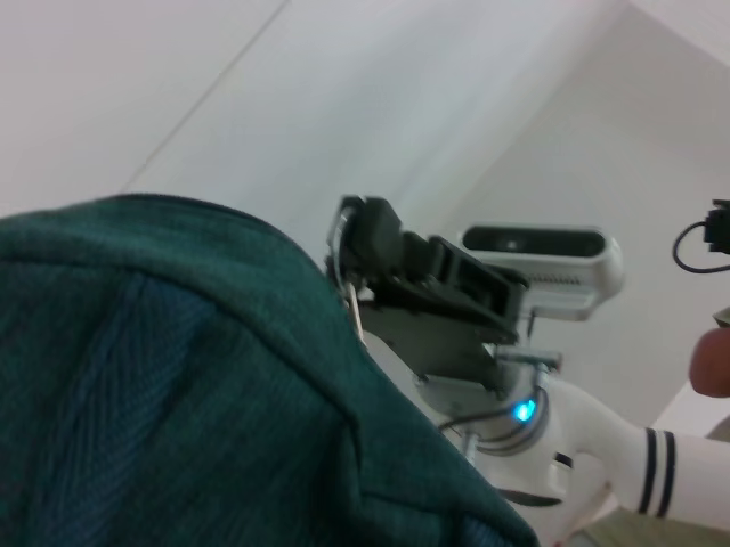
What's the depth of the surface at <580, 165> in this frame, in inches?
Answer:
59
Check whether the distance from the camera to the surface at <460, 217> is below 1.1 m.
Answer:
no
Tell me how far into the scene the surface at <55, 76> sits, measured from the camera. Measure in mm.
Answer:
480
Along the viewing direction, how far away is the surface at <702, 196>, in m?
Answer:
1.43
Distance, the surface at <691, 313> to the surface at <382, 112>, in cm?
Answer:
91
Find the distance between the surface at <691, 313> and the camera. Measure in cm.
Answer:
146
